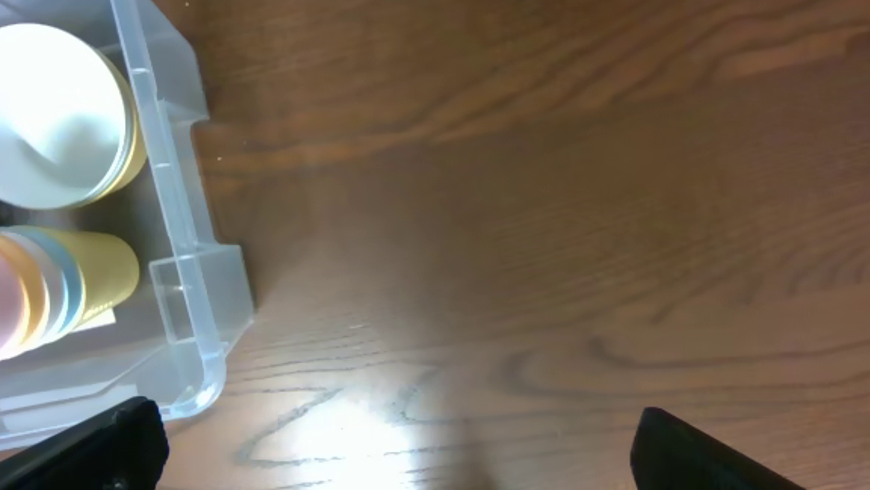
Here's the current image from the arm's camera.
Are my fingertips within 10 centimeters of the cups?
A) Yes
B) No

B)

How much reach is still needed along the approach axis to get level with the white bowl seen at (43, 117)?
A) 86.7 centimeters
B) 28.6 centimeters
C) 49.8 centimeters

B)

Please say if the white bowl is on the left or right of the tool.
A) right
B) left

B)

Where is the white bowl vertically relative to where my hand is pointing, in the wrist camera image?
A) 2.3 centimeters down
B) 2.3 centimeters up

B)

